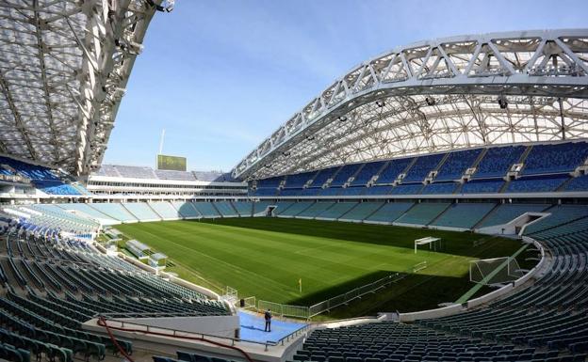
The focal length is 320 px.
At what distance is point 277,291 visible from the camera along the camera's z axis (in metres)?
20.6

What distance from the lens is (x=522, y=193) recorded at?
38281 mm

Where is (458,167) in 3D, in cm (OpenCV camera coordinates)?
(2521, -202, 4881)

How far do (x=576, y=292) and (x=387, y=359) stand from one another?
1106cm

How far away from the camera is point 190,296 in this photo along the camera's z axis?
17.0 metres

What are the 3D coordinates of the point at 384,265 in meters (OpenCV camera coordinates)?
(7.32, 6.83, 25.64)

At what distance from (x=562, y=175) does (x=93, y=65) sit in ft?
152

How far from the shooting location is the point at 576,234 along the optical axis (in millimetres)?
24578

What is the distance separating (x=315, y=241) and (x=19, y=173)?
47.8 metres

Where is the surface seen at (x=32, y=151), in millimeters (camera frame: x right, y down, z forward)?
(-34886, -3897, 42469)

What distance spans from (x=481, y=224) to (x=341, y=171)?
3435cm

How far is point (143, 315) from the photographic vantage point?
948 centimetres

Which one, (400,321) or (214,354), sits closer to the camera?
(214,354)

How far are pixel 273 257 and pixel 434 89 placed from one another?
21.3 m

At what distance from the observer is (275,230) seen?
46625mm

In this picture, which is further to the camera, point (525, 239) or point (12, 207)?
point (12, 207)

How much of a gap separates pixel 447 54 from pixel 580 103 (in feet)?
50.1

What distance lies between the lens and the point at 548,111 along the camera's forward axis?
112 ft

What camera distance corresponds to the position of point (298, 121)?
46.6m

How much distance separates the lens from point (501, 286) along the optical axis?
18750 millimetres

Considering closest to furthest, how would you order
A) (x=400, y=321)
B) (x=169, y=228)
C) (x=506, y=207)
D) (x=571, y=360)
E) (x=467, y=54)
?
(x=571, y=360), (x=400, y=321), (x=467, y=54), (x=506, y=207), (x=169, y=228)

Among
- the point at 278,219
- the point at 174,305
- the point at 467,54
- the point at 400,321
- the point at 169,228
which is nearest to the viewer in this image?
the point at 174,305

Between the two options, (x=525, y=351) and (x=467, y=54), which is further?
(x=467, y=54)
